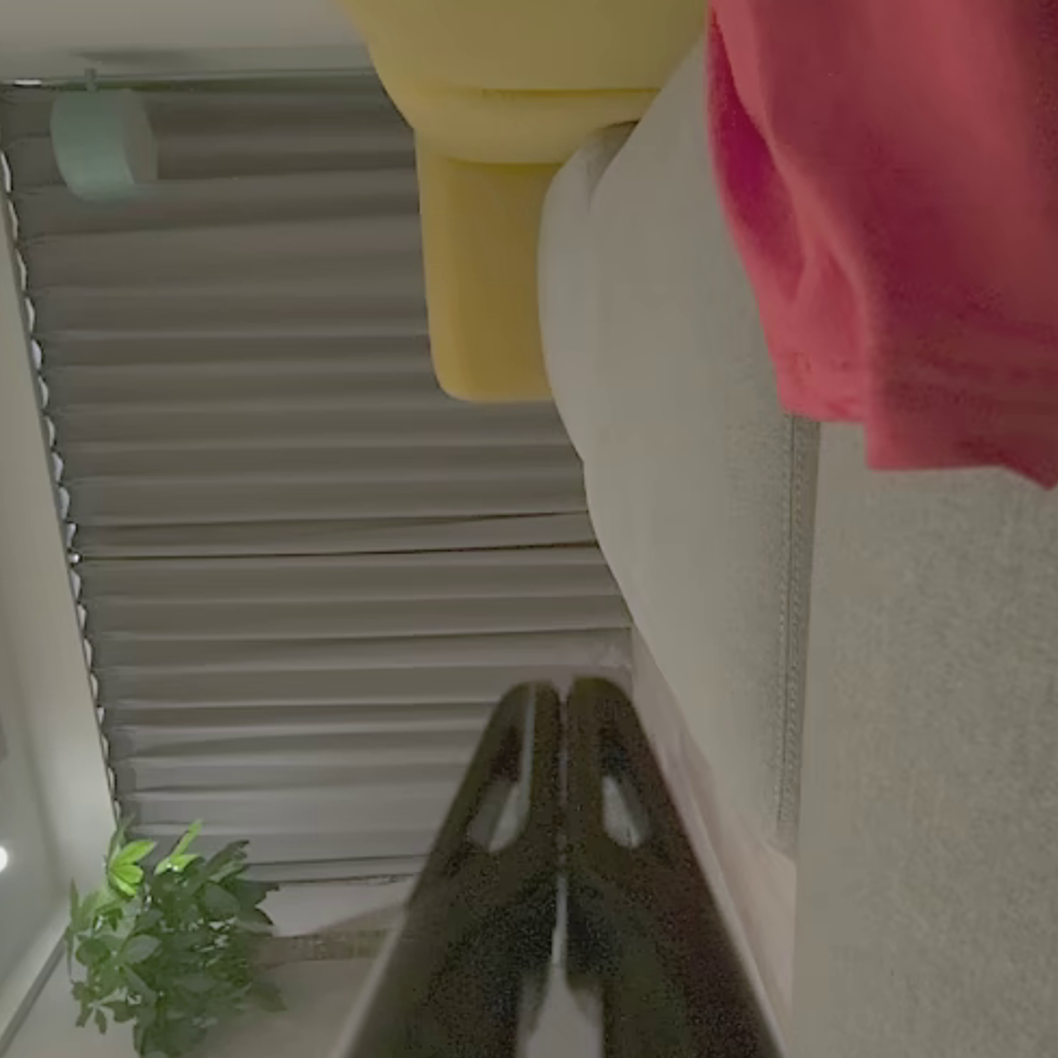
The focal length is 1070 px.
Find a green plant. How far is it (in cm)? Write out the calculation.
Pixel: (176, 946)
Edge pixels: (70, 962), (265, 951)
Apparent size = √((265 - 70)² + (962 - 951)²) = 195 px
Actual size ≈ 59.3 cm
Depth = focal length × actual size / apparent size = 1070 × 59.3 / 195 = 325.4 cm
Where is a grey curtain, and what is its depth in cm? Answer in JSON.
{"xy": [338, 477], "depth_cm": 364.8}
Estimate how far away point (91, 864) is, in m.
4.107
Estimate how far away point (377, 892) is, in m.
4.118
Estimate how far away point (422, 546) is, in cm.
374.2
